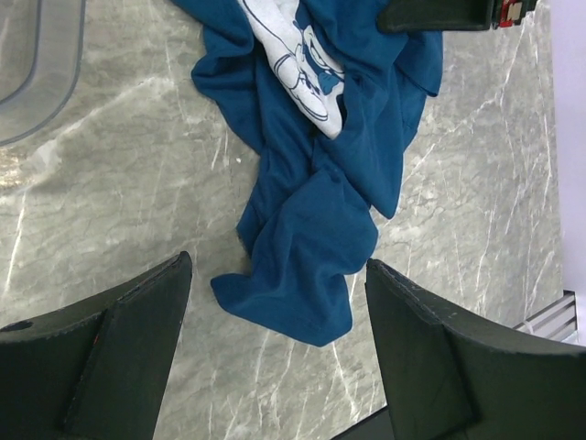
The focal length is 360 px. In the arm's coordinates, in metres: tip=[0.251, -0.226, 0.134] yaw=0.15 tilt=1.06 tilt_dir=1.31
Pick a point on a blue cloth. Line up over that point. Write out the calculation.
Blue cloth: at (306, 226)
Going straight down, the gripper lands at: (182, 253)
Error right in the image ≈ 0.070 m
Error up in the image ≈ 0.020 m
Image right, in the arm's axes = (cos(yaw), sin(yaw)) = (cos(0.15), sin(0.15)) = (0.989, 0.149)
Image up, in the arm's axes = (-sin(yaw), cos(yaw)) = (-0.149, 0.989)
Move = error right * image right + error up * image up = 0.070 * (0.989, 0.149) + 0.020 * (-0.149, 0.989) = (0.066, 0.030) m
Target = tip + move = (0.251, -0.226) + (0.066, 0.030) = (0.317, -0.196) m
Length of the move = sqrt(0.066^2 + 0.030^2) = 0.072 m
Lined up already (within 0.02 m)? 0.072 >= 0.02, so no
